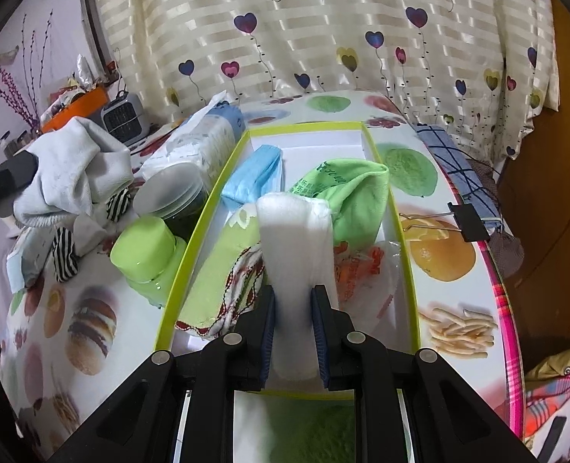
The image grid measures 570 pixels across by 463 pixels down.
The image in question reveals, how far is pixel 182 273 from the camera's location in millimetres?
155

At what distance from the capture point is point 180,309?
145 millimetres

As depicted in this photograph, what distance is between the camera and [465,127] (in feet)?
1.769

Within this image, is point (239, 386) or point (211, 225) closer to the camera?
point (239, 386)

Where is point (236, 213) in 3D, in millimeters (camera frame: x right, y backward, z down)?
(-38, -182, -14)

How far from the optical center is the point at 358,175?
0.421ft

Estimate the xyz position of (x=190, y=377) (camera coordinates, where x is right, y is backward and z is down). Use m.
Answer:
(-0.032, -0.064, 0.048)

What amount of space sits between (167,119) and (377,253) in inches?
28.61

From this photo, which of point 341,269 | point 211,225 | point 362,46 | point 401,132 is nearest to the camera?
point 341,269

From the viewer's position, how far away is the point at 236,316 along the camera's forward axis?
12.1 centimetres

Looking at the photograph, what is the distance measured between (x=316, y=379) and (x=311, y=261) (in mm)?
71

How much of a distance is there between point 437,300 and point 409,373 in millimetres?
104

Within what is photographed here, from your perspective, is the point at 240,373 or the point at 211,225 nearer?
the point at 240,373

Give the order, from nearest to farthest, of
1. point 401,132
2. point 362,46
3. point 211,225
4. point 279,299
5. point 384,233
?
1. point 279,299
2. point 384,233
3. point 211,225
4. point 401,132
5. point 362,46

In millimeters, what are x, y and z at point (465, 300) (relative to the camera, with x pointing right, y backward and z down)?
(132, -132, 51)

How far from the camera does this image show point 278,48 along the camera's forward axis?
483 millimetres

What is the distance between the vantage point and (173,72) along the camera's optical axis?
49.8 cm

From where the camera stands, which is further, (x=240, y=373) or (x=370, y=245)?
(x=370, y=245)

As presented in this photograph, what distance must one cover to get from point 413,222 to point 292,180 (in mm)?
132

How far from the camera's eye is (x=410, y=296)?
118mm

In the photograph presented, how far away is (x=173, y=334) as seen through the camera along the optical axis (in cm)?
13.3

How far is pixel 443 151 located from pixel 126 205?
706 millimetres

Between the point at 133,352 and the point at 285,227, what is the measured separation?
0.540ft
